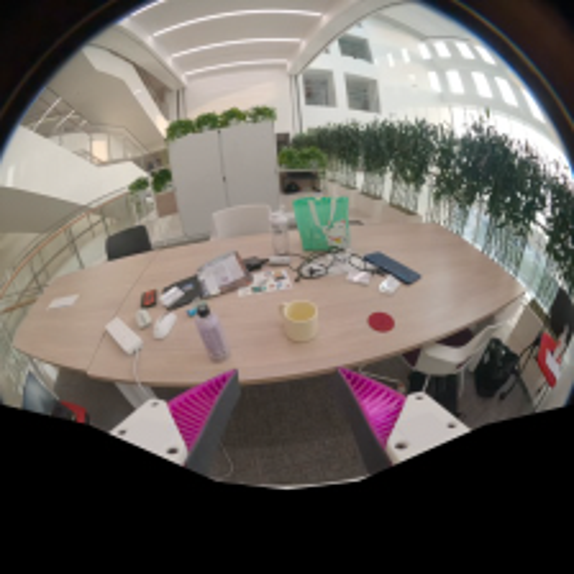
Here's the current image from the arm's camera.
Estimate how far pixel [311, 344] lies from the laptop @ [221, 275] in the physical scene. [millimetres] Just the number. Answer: 522
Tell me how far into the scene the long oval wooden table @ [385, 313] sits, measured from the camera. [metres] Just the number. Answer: 0.703
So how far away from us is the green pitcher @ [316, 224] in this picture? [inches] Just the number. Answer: 40.8
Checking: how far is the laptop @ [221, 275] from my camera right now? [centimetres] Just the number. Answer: 93.9
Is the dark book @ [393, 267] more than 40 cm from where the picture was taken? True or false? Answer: True.
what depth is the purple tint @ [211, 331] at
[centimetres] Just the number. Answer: 51.5
